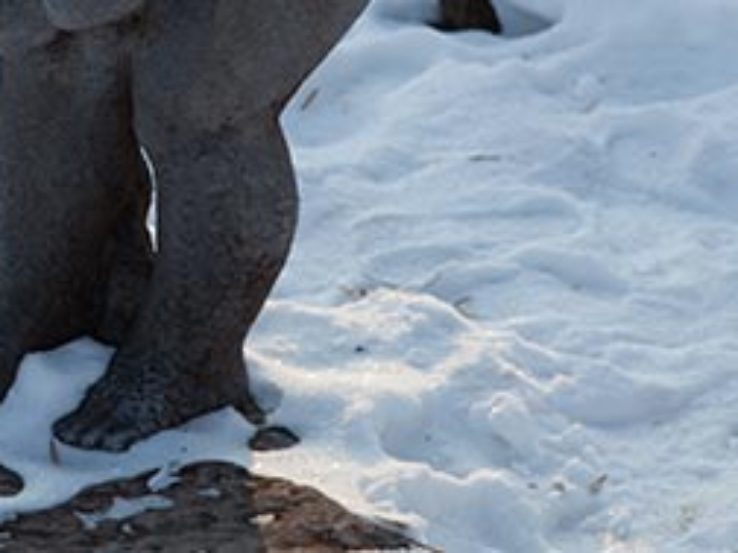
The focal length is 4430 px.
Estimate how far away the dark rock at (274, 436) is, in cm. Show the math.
Endpoints: (247, 442), (300, 437)
Physical span ≈ 7.5 cm
Apparent span = sqrt((300 - 247)^2 + (442 - 437)^2) = 53 px
Depth = focal length * physical span / apparent span = 4430 * 7.5 / 53 = 626.9 cm
